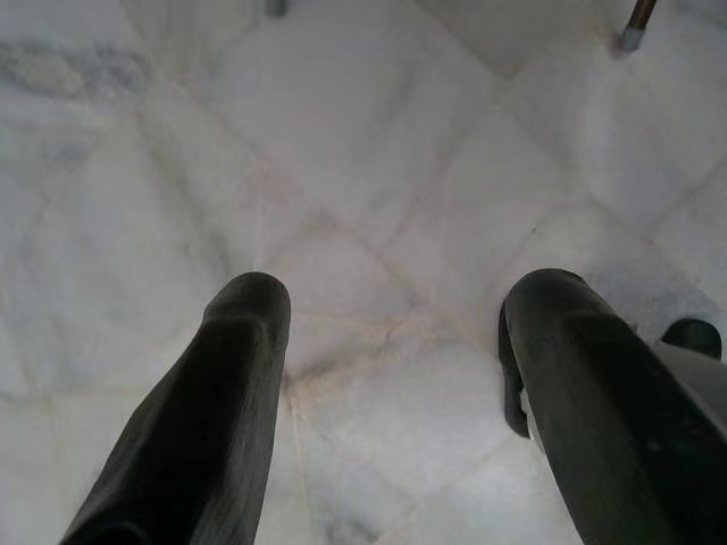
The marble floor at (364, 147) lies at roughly 60.2 cm from the camera.
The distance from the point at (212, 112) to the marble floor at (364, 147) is 21.0 cm.
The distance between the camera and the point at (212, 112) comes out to 61.8 cm.
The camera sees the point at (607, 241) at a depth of 57.8 cm.
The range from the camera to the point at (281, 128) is 61.0 cm.
